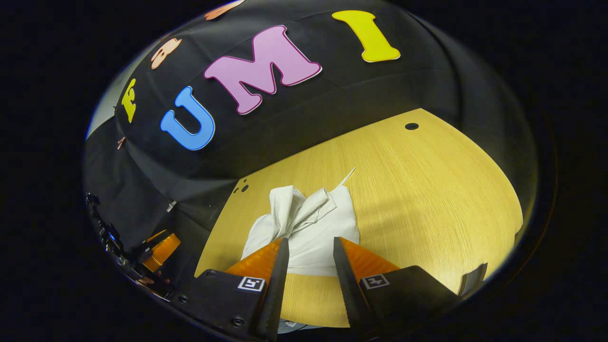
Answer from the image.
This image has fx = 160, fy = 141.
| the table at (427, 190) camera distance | 267mm |
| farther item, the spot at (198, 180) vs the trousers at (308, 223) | The spot at (198, 180) |
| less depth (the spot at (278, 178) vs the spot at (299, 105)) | The spot at (299, 105) |
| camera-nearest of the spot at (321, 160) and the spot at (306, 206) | The spot at (306, 206) |
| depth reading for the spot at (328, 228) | 321mm |
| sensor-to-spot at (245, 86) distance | 447mm |
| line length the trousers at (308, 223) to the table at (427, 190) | 304mm |
